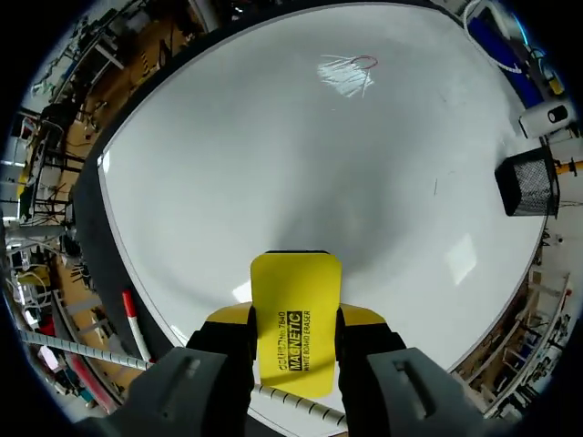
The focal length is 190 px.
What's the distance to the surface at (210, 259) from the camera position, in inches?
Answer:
6.4
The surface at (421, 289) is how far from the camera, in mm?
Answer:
154
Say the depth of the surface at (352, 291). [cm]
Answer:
15.7
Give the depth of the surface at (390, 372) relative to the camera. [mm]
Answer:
42
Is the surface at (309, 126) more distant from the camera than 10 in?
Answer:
no
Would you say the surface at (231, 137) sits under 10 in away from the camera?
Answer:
yes
